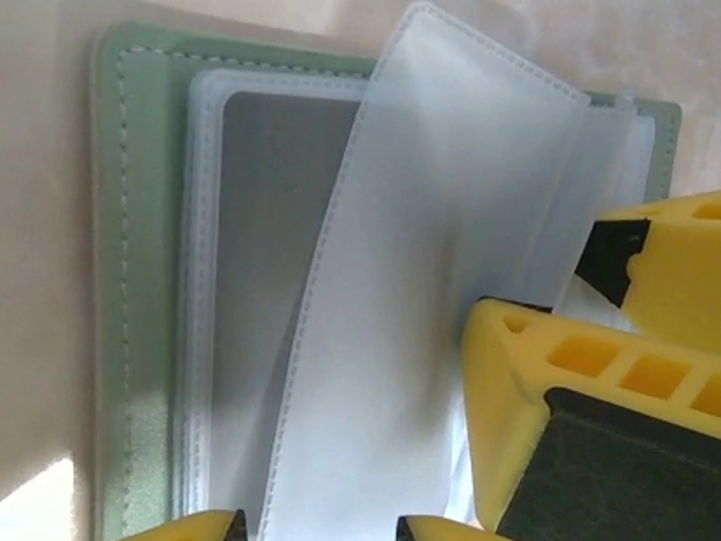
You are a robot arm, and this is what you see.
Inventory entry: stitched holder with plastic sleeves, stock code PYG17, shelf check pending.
Query: Please verify whether the lens is less than 200 millimetres from the card holder located at [135, 308].
Result: Yes
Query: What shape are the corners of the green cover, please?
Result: Rounded
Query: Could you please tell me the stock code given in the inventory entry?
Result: The stock code is PYG17.
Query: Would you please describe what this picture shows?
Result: Yellow and black gripper fingers are at the translucent plastic sleeves of an open, green-covered holder lying on a pale surface.
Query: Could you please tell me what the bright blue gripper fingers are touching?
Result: The gripper fingers are actually yellow and black, and they are at the clear plastic sleeves.
Query: Of pixel [573, 459] and pixel [610, 271], which is a longer way from the camera?
Result: Pixel [610, 271].
